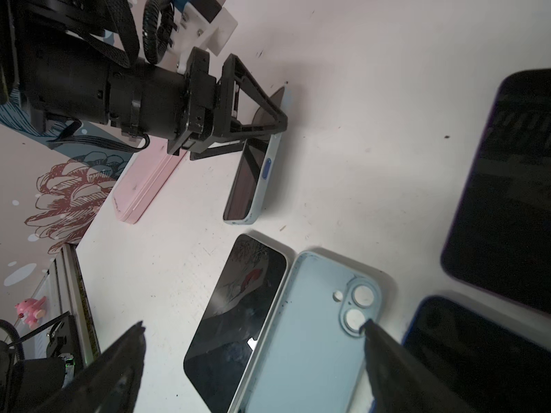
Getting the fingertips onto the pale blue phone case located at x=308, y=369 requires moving 41mm to the right, 103mm down and 47mm forward.
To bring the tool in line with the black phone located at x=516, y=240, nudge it right.
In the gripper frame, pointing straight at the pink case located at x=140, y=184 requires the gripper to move down.
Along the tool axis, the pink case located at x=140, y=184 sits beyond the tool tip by 298mm.
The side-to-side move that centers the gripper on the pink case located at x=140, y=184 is 194mm to the left.
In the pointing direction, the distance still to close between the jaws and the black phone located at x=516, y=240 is 54mm.
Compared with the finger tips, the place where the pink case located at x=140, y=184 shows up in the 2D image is higher.
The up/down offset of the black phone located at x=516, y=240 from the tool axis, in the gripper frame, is 8mm up.
